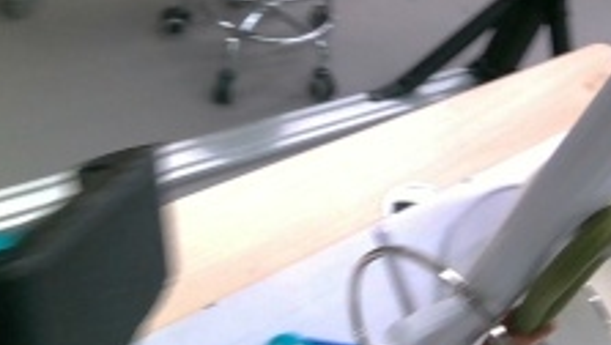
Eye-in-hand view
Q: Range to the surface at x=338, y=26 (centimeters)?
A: Approx. 152.5 cm
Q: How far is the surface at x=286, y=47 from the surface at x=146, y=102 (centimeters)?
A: Approx. 36.8 cm
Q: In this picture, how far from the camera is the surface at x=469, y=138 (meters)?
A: Approx. 0.476 m
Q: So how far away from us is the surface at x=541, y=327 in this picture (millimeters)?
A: Approx. 191 mm
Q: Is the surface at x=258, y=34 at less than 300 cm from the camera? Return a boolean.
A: True
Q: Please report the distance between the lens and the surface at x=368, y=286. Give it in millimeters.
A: Approx. 355 mm
